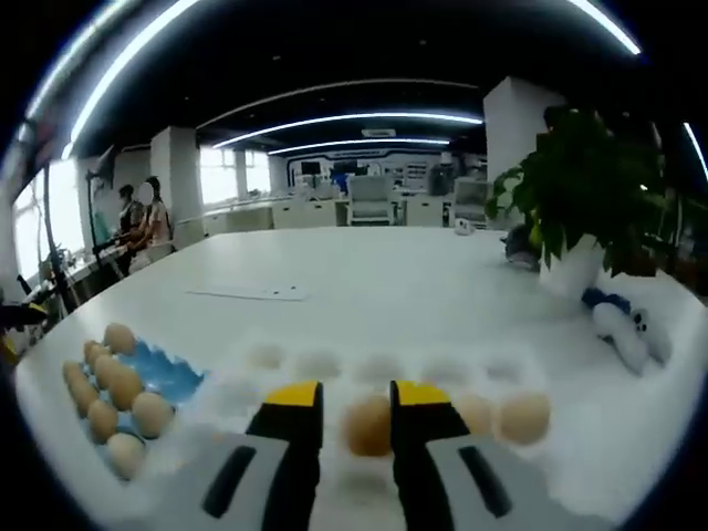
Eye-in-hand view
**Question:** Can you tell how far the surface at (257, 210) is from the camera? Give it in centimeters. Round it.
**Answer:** 303 centimeters

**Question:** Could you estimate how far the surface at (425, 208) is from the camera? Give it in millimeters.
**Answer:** 2324 millimeters

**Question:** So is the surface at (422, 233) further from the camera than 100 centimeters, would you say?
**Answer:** no

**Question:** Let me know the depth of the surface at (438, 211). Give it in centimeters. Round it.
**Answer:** 229 centimeters

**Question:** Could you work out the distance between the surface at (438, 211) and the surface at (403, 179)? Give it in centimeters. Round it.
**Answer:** 394 centimeters

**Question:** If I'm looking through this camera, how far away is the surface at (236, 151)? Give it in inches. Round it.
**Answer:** 195 inches

